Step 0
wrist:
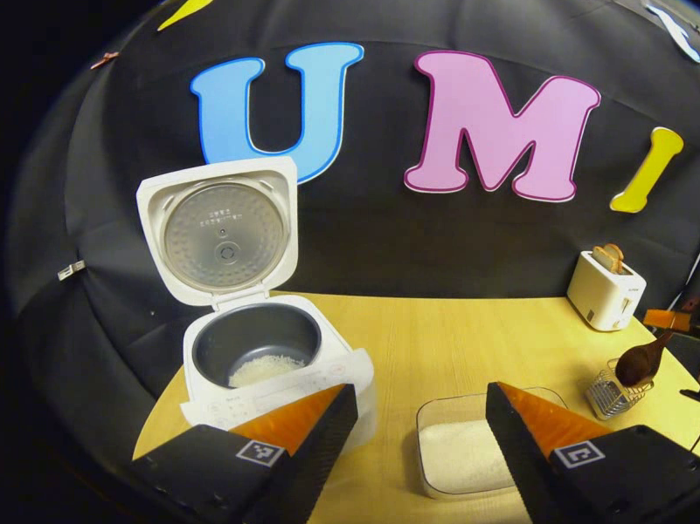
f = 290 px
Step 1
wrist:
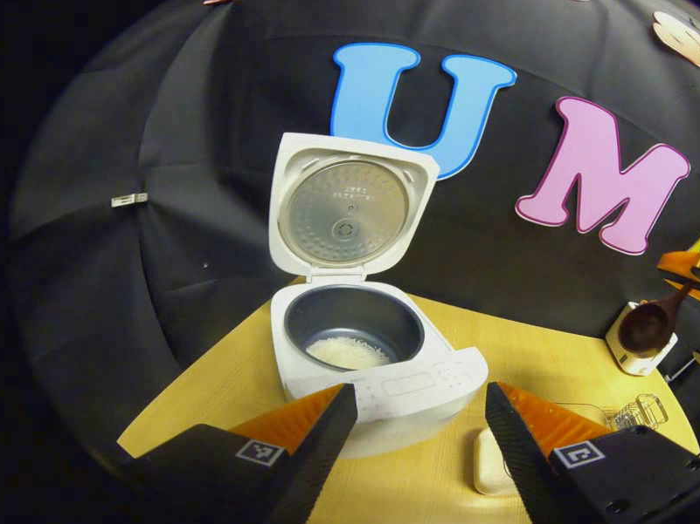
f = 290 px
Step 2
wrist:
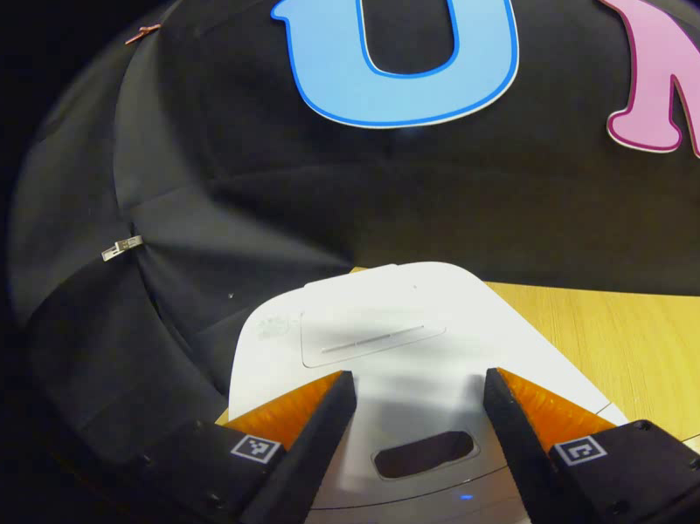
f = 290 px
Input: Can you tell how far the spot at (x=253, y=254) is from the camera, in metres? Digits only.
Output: 0.623
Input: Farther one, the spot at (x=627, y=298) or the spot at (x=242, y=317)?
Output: spot at (x=242, y=317)
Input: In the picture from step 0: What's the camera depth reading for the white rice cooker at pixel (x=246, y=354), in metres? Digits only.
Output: 0.474
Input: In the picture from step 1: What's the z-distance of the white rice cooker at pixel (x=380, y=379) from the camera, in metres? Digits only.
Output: 0.258
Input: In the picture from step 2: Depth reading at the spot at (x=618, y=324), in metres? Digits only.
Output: 0.303
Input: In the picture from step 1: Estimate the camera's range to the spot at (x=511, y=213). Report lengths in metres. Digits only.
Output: 0.476
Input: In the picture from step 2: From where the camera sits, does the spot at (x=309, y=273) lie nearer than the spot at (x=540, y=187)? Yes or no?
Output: No.
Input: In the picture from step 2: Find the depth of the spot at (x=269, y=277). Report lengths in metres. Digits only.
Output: 0.661
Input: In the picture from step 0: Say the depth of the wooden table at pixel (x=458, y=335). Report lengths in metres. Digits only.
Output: 0.557
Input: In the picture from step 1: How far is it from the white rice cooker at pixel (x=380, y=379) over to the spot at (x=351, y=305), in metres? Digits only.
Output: 0.241
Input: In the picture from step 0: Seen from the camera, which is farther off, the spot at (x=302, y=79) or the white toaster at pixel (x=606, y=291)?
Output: white toaster at pixel (x=606, y=291)
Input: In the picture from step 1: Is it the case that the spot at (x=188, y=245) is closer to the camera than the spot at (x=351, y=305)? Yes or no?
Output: No.
